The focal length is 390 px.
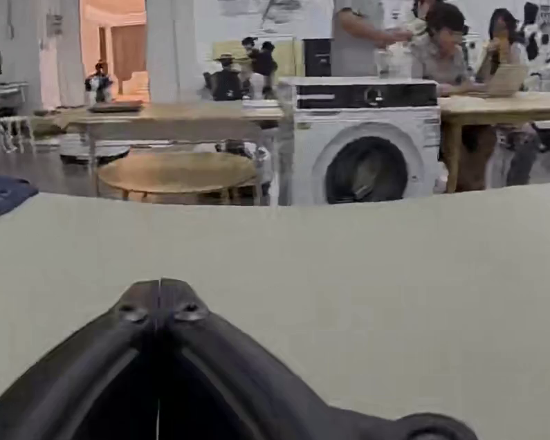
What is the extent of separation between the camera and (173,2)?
534.7 cm

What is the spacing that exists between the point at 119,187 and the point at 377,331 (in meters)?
1.320

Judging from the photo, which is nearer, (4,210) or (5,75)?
(4,210)

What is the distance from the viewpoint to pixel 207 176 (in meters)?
1.724

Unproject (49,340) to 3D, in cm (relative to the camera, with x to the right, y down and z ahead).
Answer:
(-27.0, 17.1, 44.3)

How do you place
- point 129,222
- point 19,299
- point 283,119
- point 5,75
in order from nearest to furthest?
point 19,299 < point 129,222 < point 283,119 < point 5,75

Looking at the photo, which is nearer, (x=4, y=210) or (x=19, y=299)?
(x=19, y=299)

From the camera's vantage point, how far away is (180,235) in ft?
2.654

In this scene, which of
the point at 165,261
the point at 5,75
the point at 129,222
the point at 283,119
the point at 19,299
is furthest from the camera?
the point at 5,75

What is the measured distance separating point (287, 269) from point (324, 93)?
0.872 m

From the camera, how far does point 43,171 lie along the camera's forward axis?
3173 millimetres

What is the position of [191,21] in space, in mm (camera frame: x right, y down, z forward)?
(-1207, -3084, 5521)

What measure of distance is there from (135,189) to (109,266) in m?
0.936

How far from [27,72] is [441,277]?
6.115 m

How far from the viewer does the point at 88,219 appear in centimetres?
83.8

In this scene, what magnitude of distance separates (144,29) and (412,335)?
20.851 feet

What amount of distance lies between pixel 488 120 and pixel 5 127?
4.431 meters

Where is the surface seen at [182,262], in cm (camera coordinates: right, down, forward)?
(-16.1, 7.9, 69.7)

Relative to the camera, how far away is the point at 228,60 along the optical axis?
105.37 inches

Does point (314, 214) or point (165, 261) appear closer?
point (165, 261)

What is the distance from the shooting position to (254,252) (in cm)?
75.8

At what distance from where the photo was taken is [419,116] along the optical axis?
4.711 feet

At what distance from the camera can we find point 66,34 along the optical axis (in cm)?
525.6
